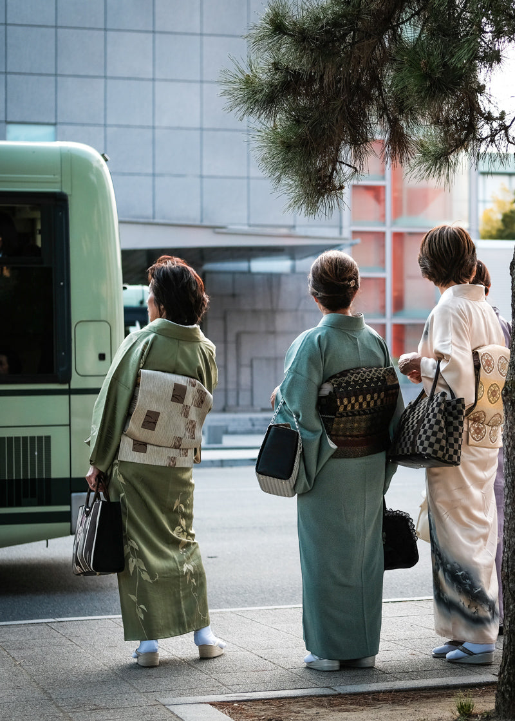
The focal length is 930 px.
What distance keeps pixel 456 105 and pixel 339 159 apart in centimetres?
71

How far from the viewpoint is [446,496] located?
4.32 m

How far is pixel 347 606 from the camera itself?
4105 millimetres

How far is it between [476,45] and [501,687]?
2.40m

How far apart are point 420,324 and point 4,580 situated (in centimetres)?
2032

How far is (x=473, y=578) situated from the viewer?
13.9 feet

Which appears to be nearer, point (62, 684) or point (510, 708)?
point (510, 708)

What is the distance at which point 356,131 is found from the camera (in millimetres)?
4617

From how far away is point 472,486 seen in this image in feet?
14.2

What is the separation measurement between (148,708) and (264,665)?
0.83m

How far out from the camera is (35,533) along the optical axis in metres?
6.22

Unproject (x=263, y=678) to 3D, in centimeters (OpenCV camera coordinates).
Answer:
(3, 137, 401)

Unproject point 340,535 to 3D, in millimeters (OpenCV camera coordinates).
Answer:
(369, 773, 4133)

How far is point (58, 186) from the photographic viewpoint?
6.33 m

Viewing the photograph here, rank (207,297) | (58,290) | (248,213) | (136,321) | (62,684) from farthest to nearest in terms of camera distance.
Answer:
(248,213) → (136,321) → (58,290) → (207,297) → (62,684)

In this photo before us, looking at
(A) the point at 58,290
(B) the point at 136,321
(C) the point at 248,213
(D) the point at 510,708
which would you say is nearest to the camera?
(D) the point at 510,708

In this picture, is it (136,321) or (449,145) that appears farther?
(136,321)

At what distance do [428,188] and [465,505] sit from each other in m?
22.3

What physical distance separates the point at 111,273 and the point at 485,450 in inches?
120

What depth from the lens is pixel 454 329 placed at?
437 cm

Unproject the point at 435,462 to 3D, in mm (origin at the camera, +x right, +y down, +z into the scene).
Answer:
(792, 454, 4160)

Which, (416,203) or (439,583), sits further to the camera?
(416,203)

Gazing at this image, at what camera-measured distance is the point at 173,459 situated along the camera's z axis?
4434 millimetres
